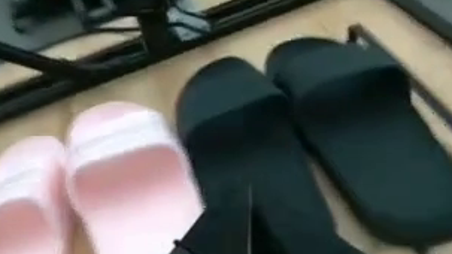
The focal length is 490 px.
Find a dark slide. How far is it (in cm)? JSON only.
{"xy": [396, 175], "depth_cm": 32.8}
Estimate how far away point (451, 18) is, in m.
2.03
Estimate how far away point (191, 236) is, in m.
0.08
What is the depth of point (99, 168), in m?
0.36
